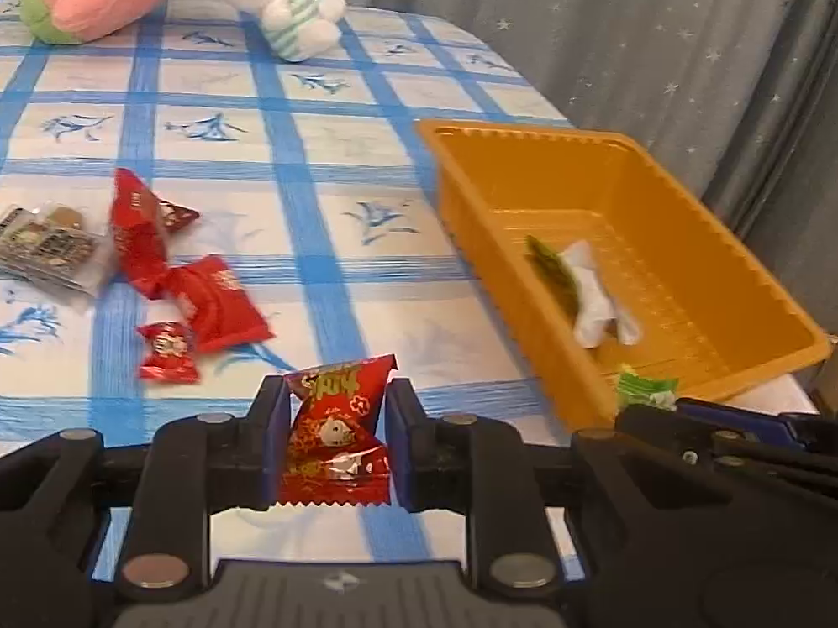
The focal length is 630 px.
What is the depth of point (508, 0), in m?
0.954
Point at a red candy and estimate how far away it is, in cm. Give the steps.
Location: (167, 361)
Edges: (167, 321), (168, 382)
Size in the image = √((168 - 167)² + (382 - 321)²) = 61 px
Real size ≈ 3.1 cm
Depth = focal length × real size / size in the image = 630 × 3.1 / 61 = 32.0 cm
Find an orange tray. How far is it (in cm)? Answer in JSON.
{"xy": [723, 327], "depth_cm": 39.1}
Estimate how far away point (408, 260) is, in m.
0.423
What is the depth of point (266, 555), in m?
0.242
